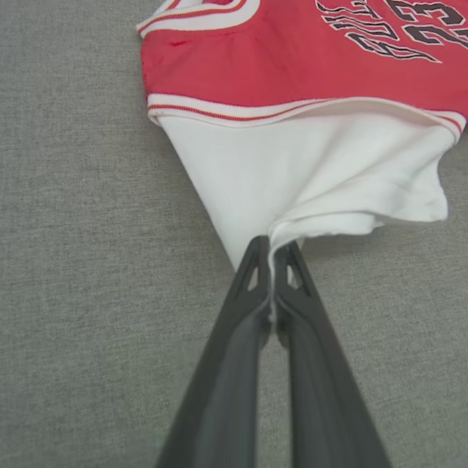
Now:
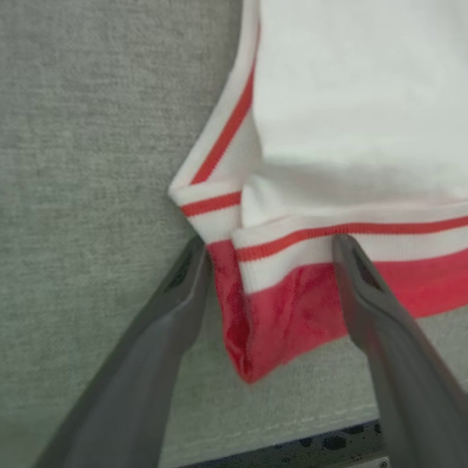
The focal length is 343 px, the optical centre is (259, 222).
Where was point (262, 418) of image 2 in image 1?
out of view
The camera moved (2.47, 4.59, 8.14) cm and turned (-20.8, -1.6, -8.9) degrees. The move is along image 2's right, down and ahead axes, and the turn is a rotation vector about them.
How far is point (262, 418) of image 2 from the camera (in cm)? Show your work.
In image 1: out of view, so can't triangulate
Estimated depth ≈ 10.8 cm
